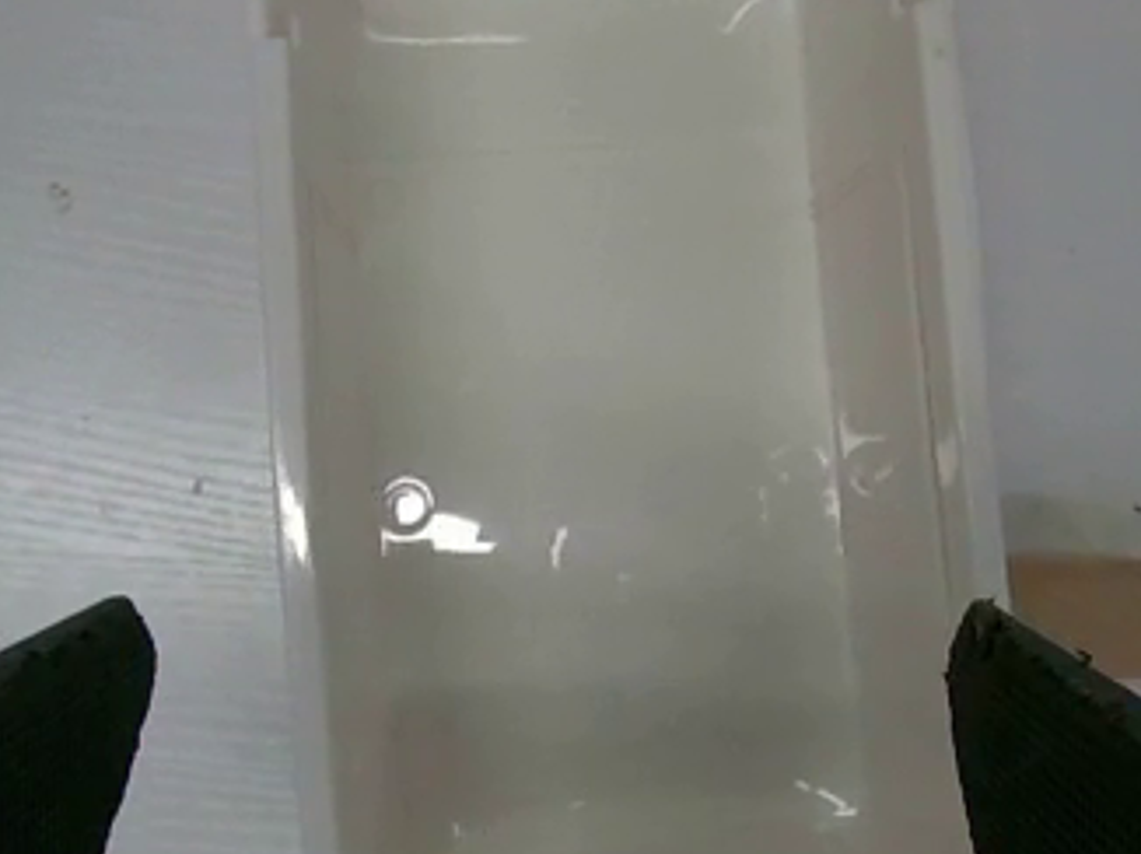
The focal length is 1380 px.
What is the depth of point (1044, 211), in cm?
37.3
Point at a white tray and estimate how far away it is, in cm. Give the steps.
Pixel: (281, 145)
Endpoints: (271, 391), (983, 344)
Size in pixels = √((983 - 271)² + (391 - 344)²) = 714 px
Physical size ≈ 14.1 cm
Distance from the camera = focal length · physical size / size in pixels = 1380 · 14.1 / 714 = 27.3 cm
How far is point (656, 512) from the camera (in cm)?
36.0
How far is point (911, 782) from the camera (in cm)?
36.3
